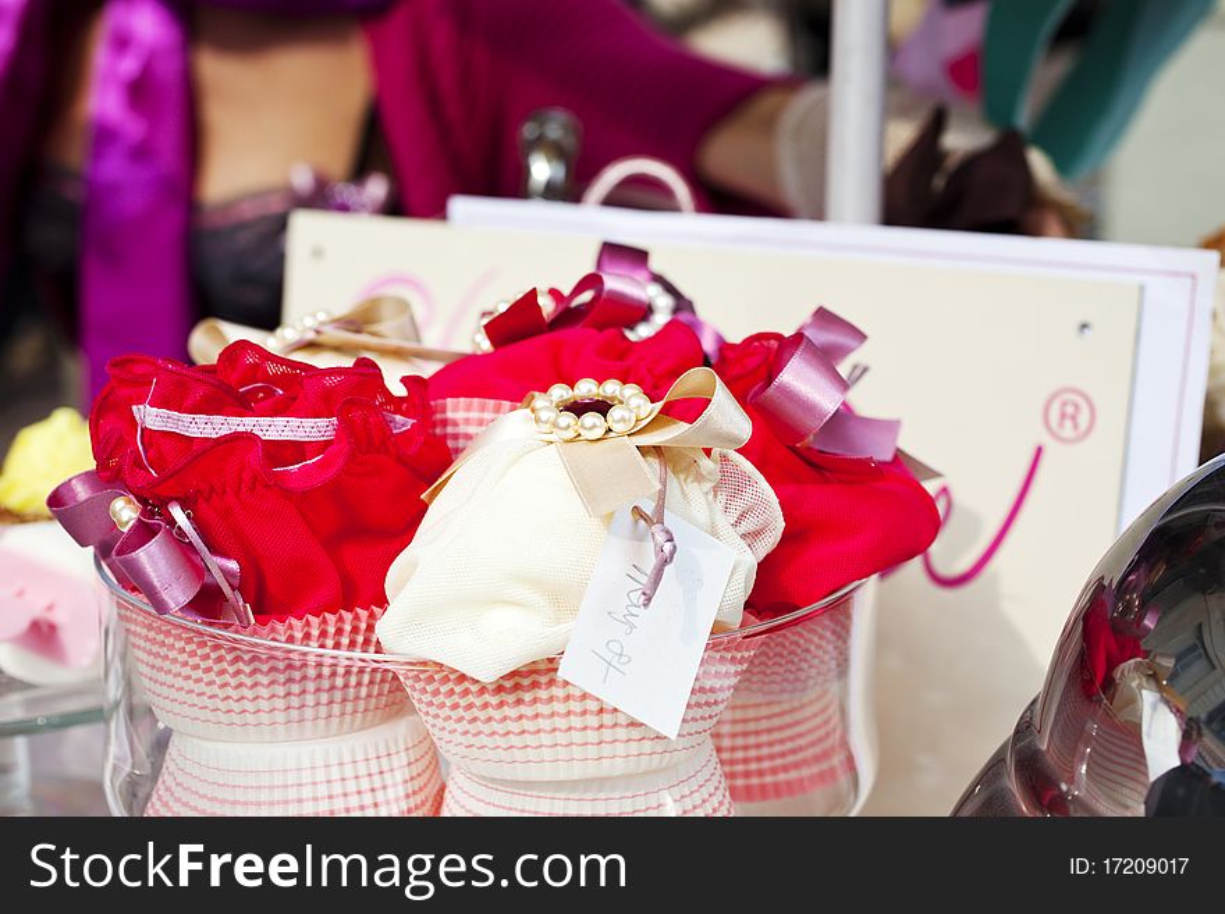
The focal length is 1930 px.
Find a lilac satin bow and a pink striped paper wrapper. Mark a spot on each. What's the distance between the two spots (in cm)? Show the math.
Lilac satin bow: pixel (606, 303), depth ≈ 55.7 cm
Pink striped paper wrapper: pixel (281, 719), depth ≈ 49.8 cm
Offset across the image ≈ 14.0 cm
Depth offset = 55.7 - 49.8 = 5.9 cm
Total distance = sqrt(offset across the image^2 + depth offset^2) = sqrt(14.0^2 + 5.9^2) = 15.2 cm
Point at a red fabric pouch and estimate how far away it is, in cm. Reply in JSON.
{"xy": [276, 468], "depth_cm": 48.4}
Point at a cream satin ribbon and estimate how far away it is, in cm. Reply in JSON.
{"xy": [621, 455], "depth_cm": 46.3}
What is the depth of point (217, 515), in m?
0.484
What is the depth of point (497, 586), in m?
0.465
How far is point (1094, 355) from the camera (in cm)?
65.5
